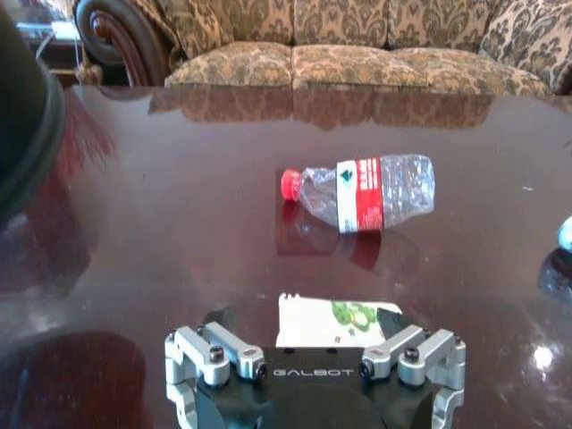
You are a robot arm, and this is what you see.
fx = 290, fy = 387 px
Determine the length of the bottle seen at column 368, row 194.
Answer: Maybe 17.3 centimetres.
